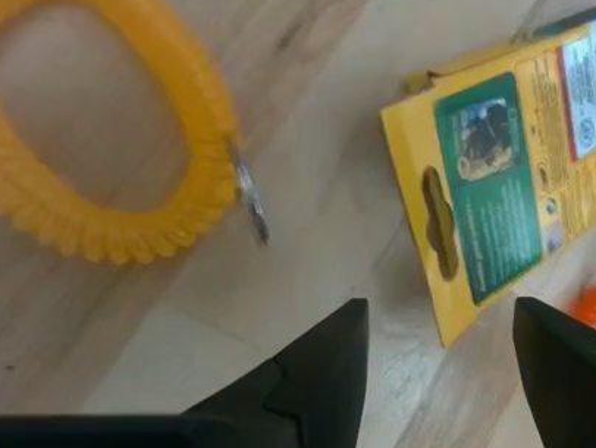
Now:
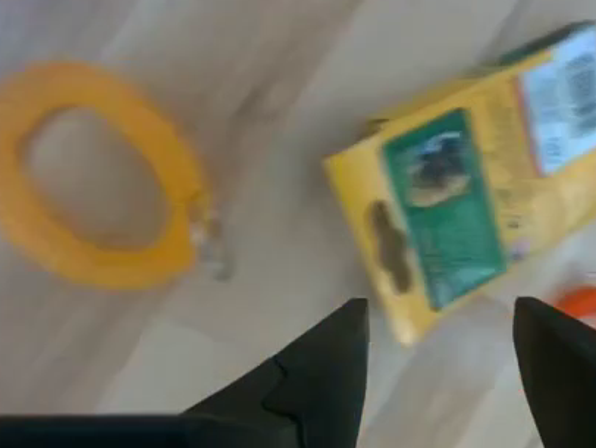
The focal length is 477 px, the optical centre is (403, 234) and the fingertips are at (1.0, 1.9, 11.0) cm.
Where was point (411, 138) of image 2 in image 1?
[462, 100]
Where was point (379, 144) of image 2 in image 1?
[432, 102]
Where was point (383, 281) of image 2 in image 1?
[432, 262]
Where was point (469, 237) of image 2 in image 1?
[510, 219]
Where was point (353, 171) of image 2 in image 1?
[407, 129]
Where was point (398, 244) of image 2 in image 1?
[449, 221]
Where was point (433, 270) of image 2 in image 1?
[476, 254]
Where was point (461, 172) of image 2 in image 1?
[507, 145]
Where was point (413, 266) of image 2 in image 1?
[458, 248]
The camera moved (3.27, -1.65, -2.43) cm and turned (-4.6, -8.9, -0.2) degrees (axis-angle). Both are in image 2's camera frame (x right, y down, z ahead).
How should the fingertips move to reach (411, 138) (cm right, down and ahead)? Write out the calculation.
Match in image 1: (462, 100)
Lens distortion: small
With the camera's turn undone = (462, 100) rotated by (4.6, 8.9, 0.2) degrees = (543, 53)
Shift in x = 543 - 411 = 132 px
Pixels from centre = 543 - 403 = 140 px
Depth = (focal length * move right - pixels from centre * move ahead) / shift = (477 * 3.27 - 140 * (-2.43)) / 132 = (1559.79 - (-340.2)) / 132 = 1899.99 / 132 = 14.4 cm
Right of the camera = (x - centre x) * depth / focal length = (411 - 403) * 14.4 / 477 = 0.2 cm
Down from the camera = (y - centre y) * depth / focal length = (138 - 234) * 14.4 / 477 = -2.9 cm
From the fingertips = (right, down, depth) - fingertips = (0.2, -2.9, 14.4) - (1.0, 1.9, 11.0) = (-0.8, -4.8, 3.4) cm
Between the fingers? no
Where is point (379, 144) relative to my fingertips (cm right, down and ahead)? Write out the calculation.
Match in image 1: (432, 102)
Lens distortion: small
With the camera's turn undone = (432, 102) rotated by (4.6, 8.9, 0.2) degrees = (510, 56)
Shift in x = 510 - 379 = 131 px
Pixels from centre = 510 - 403 = 107 px
Depth = (focal length * move right - pixels from centre * move ahead) / shift = (477 * 3.27 - 107 * (-2.43)) / 131 = (1559.79 - (-260.01)) / 131 = 1819.8 / 131 = 13.9 cm
Right of the camera = (x - centre x) * depth / focal length = (379 - 403) * 13.9 / 477 = -0.7 cm
Down from the camera = (y - centre y) * depth / focal length = (144 - 234) * 13.9 / 477 = -2.6 cm
From the fingertips = (right, down, depth) - fingertips = (-0.7, -2.6, 13.9) - (1.0, 1.9, 11.0) = (-1.7, -4.5, 2.9) cm
Between the fingers? no
